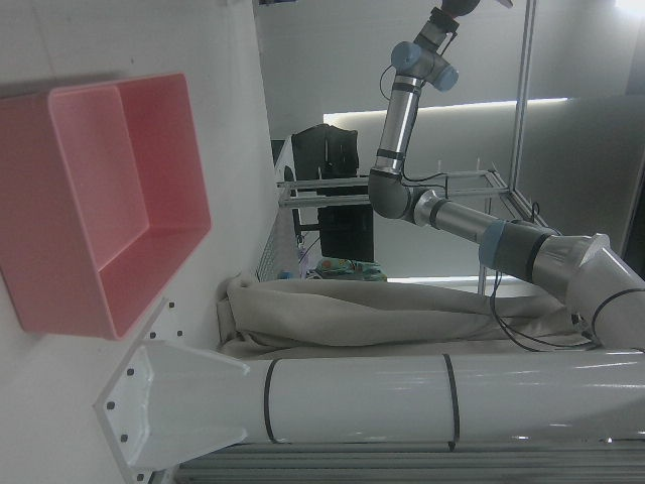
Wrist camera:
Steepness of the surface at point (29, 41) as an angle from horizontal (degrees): 0°
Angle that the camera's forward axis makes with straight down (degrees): 85°
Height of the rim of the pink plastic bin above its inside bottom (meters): 0.098 meters
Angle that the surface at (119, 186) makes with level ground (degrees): 1°
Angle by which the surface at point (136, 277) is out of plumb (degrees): 2°
